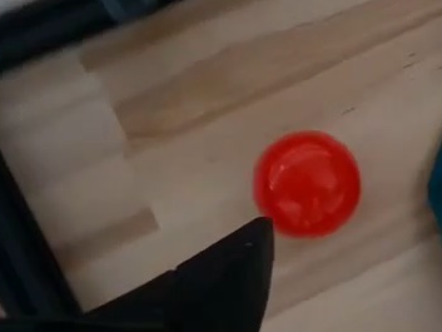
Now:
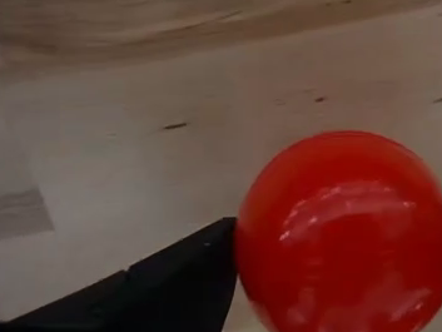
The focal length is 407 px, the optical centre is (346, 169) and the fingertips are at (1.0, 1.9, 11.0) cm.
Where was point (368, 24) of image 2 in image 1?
[300, 85]
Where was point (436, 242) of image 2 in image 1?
[343, 168]
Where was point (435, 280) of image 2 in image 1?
[347, 188]
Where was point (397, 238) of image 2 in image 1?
[322, 171]
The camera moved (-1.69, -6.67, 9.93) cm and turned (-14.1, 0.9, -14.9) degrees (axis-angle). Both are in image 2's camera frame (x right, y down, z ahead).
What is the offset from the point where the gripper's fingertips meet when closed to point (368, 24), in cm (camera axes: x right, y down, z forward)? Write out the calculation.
In image 1: (300, 85)
Lens distortion: small
Corrected for the turn = (300, 85) rotated by (14.1, -0.9, 14.9) degrees = (328, -38)
Disparity in y = -38 - 24 = -62 px
Pixels from centre = -38 - 169 = -207 px
Depth = (focal length · move down - pixels from centre · move ahead) / disparity = (407 · (-6.67) - (-207) · 9.93) / (-62) = (-2714.69 - (-2055.51)) / (-62) = -659.18 / (-62) = 10.6 cm
Right of the camera = (x - centre x) · depth / focal length = (368 - 346) · 10.6 / 407 = 0.6 cm
Down from the camera = (y - centre y) · depth / focal length = (24 - 169) · 10.6 / 407 = -3.8 cm
Offset = (right, down, depth) - fingertips = (0.6, -3.8, 10.6) - (1.0, 1.9, 11.0) = (-0.4, -5.7, -0.4) cm
Is that point where the fingertips would close? no
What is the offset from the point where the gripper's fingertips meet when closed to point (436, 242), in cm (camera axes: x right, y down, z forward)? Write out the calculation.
In image 1: (343, 168)
Lens distortion: small
Corrected for the turn = (343, 168) rotated by (14.1, -0.9, 14.9) degrees = (350, 65)
Disparity in y = 65 - 242 = -177 px
Pixels from centre = 65 - 169 = -104 px
Depth = (focal length · move down - pixels from centre · move ahead) / disparity = (407 · (-6.67) - (-104) · 9.93) / (-177) = (-2714.69 - (-1032.72)) / (-177) = -1681.97 / (-177) = 9.5 cm
Right of the camera = (x - centre x) · depth / focal length = (436 - 346) · 9.5 / 407 = 2.1 cm
Down from the camera = (y - centre y) · depth / focal length = (242 - 169) · 9.5 / 407 = 1.7 cm
Offset = (right, down, depth) - fingertips = (2.1, 1.7, 9.5) - (1.0, 1.9, 11.0) = (1.1, -0.2, -1.5) cm
Is that point where the fingertips would close? yes
